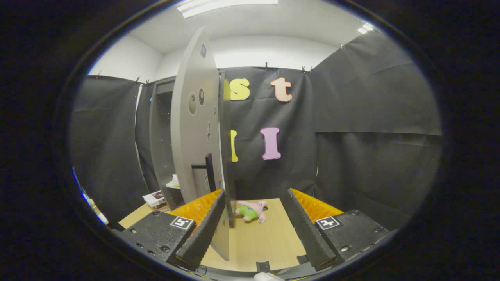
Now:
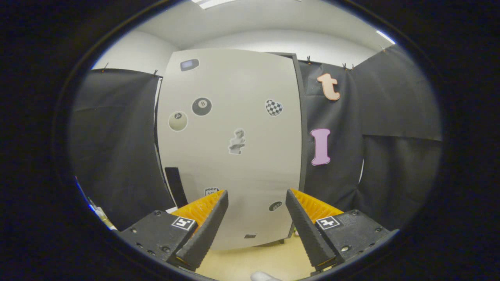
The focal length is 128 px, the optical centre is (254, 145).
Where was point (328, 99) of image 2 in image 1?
[279, 101]
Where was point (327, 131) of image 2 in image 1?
[276, 129]
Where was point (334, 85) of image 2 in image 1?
[287, 87]
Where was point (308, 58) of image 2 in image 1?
[265, 64]
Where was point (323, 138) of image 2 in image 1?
[272, 135]
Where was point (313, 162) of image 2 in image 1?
[264, 157]
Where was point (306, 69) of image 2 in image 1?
[262, 74]
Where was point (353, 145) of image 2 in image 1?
[305, 142]
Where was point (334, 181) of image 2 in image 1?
[288, 175]
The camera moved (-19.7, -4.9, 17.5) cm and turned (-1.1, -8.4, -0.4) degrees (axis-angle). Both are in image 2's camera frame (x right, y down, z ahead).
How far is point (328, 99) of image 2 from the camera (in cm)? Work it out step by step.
Same point in image 1: (279, 101)
Lens distortion: too large to triangulate
Estimated depth ≈ 79.4 cm
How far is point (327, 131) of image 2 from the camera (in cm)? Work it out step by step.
Same point in image 1: (276, 129)
Lens distortion: too large to triangulate
Estimated depth ≈ 81.9 cm
